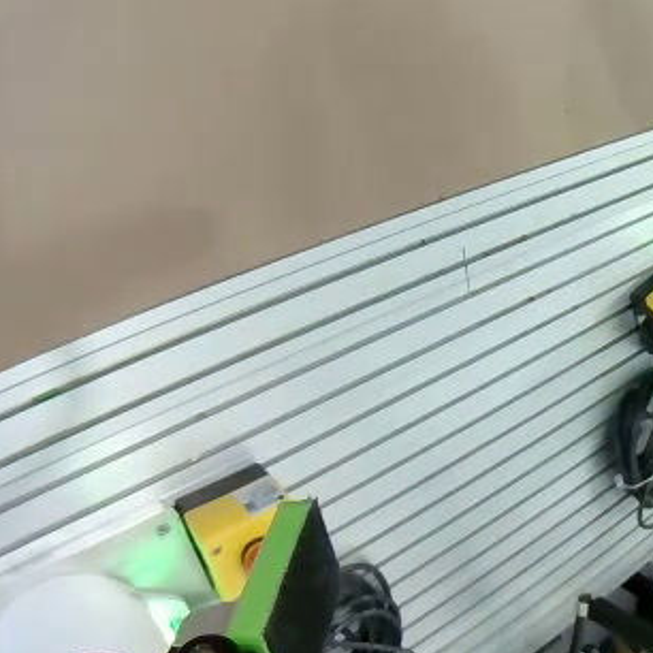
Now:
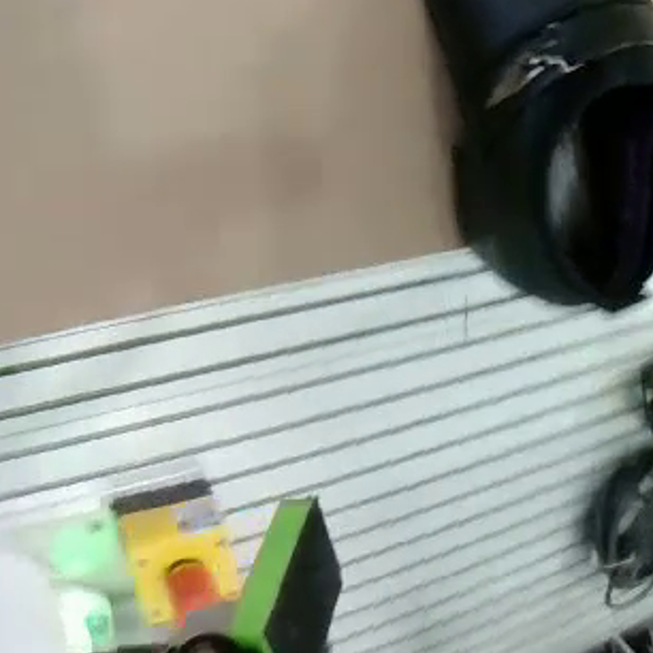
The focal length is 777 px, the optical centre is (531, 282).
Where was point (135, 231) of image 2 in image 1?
[185, 214]
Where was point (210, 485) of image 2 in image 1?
[264, 467]
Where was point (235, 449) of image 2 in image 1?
[279, 429]
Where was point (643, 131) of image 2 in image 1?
moved
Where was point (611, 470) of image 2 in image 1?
[619, 395]
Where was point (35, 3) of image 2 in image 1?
[68, 20]
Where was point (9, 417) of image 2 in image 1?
[63, 438]
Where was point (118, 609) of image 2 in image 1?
[192, 611]
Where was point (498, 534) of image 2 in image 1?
[527, 475]
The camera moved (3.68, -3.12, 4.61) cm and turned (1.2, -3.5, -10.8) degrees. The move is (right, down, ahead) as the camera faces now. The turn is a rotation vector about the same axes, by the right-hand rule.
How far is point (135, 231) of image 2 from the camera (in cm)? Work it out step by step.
Match in image 1: (185, 214)
Lens distortion: too large to triangulate
Depth ≈ 30.5 cm
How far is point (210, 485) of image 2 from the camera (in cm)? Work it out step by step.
Match in image 1: (264, 467)
Lens distortion: too large to triangulate
Depth ≈ 52.1 cm
